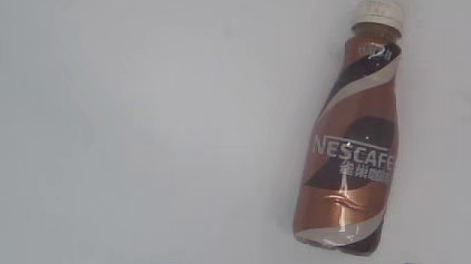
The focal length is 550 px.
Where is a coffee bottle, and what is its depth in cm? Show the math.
Location: (348, 170)
Edge pixels: (333, 247), (382, 0)
Apparent span = √((382 - 333)² + (247 - 0)²) = 252 px
Real span ≈ 16.1 cm
Distance = focal length · real span / apparent span = 550 · 16.1 / 252 = 35.1 cm
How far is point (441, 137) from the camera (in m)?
0.39
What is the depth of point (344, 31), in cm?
39.3
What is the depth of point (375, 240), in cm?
34.5
